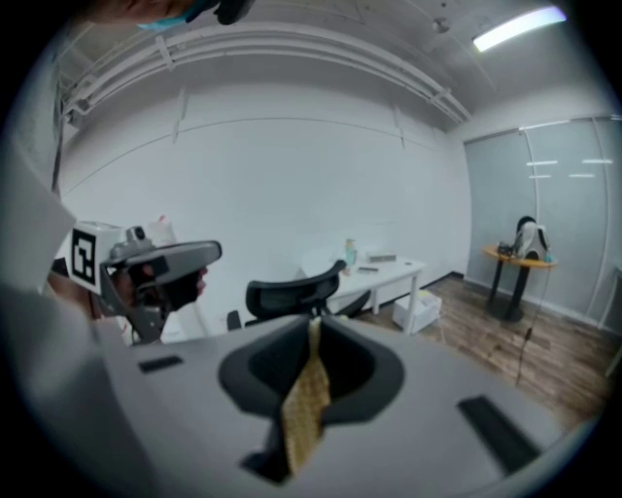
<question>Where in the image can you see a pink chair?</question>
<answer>can't see any pink chair</answer>
